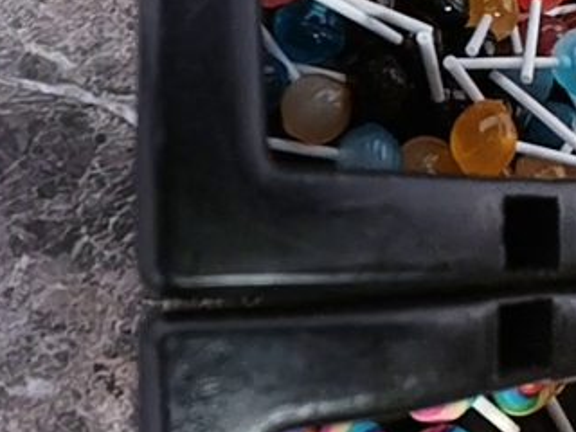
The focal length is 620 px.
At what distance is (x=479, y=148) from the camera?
0.123m

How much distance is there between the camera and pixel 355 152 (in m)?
0.121

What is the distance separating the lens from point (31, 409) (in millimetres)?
165

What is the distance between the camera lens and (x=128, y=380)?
165 mm

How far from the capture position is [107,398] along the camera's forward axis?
0.165 meters

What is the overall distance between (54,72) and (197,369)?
146 mm

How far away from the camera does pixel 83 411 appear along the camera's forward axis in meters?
0.165

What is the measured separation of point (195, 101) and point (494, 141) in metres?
0.091

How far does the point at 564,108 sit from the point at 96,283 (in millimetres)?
133

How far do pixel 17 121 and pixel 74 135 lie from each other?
19 mm

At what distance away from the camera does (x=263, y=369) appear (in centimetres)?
4.9

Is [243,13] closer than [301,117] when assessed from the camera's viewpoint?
Yes

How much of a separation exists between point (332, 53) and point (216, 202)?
3.46 inches

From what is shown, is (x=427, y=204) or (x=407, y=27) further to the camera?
(x=407, y=27)

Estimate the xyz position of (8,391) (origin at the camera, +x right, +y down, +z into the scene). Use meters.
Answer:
(-0.082, 0.053, 0.165)

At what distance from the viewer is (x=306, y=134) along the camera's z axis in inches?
4.86

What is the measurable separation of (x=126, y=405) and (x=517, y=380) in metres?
0.134

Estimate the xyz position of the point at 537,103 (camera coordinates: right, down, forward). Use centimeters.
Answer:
(6.0, -2.6, 13.8)

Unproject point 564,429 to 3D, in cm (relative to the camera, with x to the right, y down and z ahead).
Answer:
(7.3, 5.4, 14.4)

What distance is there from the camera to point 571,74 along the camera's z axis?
0.458 feet
